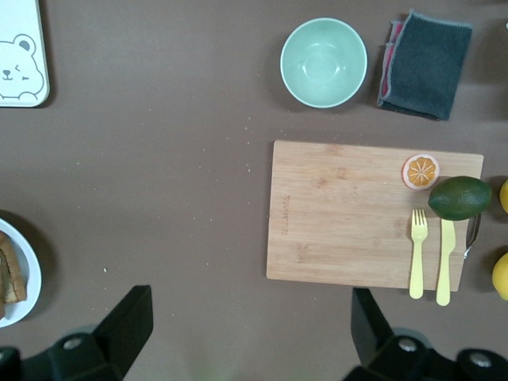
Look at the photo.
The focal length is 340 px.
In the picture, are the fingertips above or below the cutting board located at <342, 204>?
Below

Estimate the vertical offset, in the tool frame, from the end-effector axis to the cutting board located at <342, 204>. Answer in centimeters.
3.5 down

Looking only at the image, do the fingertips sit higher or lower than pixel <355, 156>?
Lower

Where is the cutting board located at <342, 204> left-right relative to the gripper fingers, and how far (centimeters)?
11.9 right

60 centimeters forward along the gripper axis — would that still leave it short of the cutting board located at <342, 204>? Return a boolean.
False

